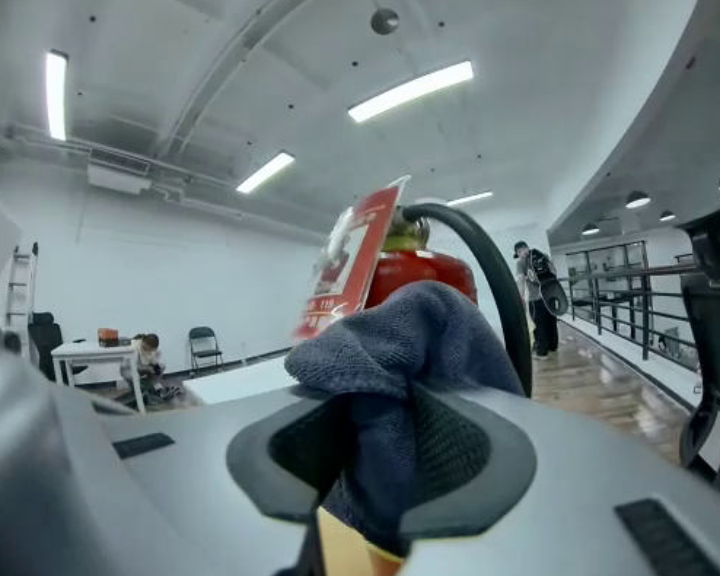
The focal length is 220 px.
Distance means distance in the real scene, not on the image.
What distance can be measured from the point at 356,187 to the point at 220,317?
408.5 cm

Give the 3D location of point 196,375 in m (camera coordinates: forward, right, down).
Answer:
(3.188, -2.728, 1.478)

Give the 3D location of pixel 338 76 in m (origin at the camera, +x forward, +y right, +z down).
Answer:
(2.020, -0.331, -2.558)

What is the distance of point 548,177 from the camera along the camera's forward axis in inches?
121.17

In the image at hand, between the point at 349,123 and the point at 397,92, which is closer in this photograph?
the point at 397,92

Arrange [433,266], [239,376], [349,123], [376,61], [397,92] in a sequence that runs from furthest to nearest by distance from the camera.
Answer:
[349,123], [376,61], [397,92], [239,376], [433,266]

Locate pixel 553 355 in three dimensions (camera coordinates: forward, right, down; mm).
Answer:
(2303, 2573, 978)

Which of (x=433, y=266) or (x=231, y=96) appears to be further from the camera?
(x=231, y=96)

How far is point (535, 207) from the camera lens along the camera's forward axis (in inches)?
157.05

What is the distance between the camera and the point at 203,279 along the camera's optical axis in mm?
3623

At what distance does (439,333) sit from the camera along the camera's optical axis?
0.098 m

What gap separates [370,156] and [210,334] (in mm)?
4408

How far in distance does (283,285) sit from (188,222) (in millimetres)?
2356

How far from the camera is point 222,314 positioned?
386.0 cm

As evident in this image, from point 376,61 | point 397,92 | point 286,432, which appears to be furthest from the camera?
point 376,61

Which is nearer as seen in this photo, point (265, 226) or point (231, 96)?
point (231, 96)

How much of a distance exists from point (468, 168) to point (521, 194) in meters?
1.467

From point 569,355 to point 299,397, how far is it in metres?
3.542

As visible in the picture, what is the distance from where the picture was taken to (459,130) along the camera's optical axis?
3.036 metres

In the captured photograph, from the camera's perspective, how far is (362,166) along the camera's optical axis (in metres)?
4.187

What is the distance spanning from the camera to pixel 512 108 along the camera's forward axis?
7.593 feet

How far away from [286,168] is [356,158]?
4.577 ft

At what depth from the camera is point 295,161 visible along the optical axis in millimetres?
3737
